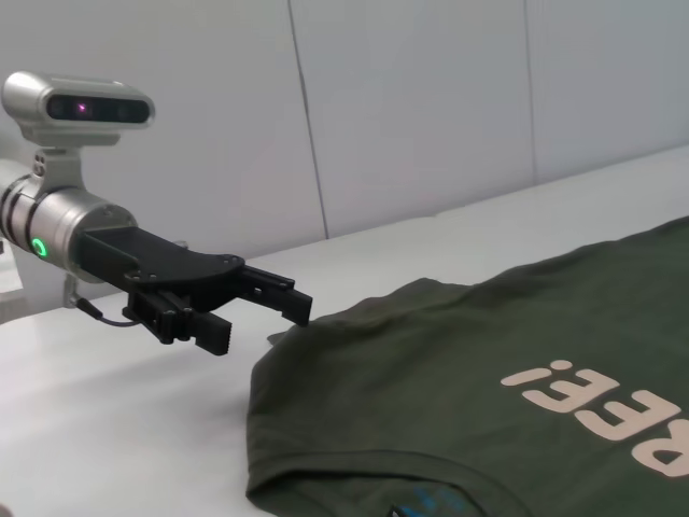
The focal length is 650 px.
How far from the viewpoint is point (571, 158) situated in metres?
1.107

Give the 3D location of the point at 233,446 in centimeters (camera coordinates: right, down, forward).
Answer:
(-7.4, 11.7, 41.3)

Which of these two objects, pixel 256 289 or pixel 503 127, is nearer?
pixel 256 289

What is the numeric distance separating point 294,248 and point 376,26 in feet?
1.092

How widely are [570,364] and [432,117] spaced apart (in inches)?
24.24

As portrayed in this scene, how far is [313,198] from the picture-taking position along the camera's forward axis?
93.1cm

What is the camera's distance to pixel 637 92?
3.731 feet

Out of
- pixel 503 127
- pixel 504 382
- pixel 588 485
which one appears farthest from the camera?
pixel 503 127

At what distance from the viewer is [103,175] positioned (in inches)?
32.02

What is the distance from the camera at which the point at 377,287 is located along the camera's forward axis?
686 mm

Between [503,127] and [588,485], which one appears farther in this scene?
[503,127]

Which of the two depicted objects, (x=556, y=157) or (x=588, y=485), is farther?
(x=556, y=157)

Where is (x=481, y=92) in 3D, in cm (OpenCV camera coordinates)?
(20.2, -26.1, 101.3)

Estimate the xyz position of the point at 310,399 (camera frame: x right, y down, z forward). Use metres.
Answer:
(-0.027, 0.093, 0.442)

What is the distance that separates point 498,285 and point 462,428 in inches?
8.86

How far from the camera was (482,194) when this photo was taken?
3.438ft

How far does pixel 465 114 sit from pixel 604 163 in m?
0.297

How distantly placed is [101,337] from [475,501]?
45.8 cm

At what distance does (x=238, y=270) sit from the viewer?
44.3cm

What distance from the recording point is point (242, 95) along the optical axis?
0.864 m

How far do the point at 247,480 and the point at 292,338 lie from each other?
14.0 cm

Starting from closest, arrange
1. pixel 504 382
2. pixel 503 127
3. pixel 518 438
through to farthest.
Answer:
pixel 518 438 < pixel 504 382 < pixel 503 127

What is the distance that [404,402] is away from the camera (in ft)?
1.383
